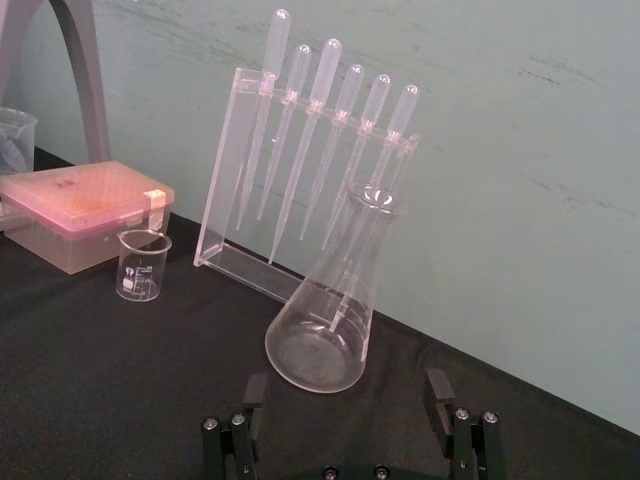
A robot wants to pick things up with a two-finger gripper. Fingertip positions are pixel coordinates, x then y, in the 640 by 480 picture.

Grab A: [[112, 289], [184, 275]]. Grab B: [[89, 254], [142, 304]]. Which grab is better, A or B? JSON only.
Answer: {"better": "A", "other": "slips"}

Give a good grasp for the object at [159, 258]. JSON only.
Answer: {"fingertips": [[100, 266], [179, 273]]}

